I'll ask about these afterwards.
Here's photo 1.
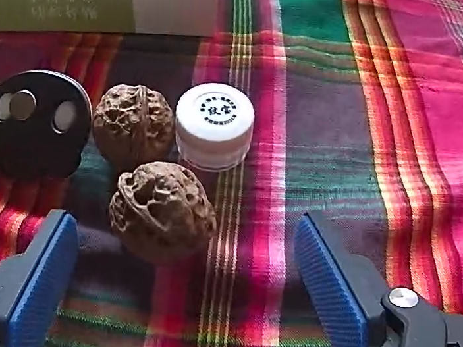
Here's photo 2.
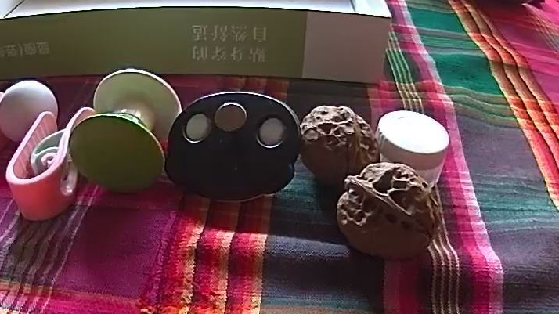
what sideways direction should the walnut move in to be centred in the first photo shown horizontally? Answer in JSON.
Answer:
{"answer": "right"}
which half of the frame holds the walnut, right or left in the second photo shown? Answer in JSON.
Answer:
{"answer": "right"}
